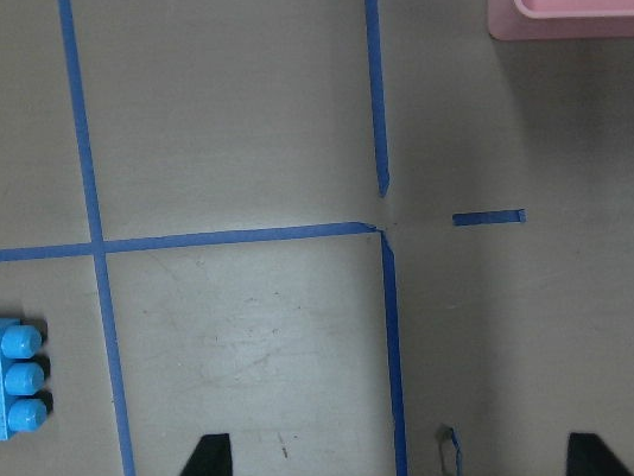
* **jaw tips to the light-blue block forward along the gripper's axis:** 27 cm.
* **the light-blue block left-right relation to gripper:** Left.
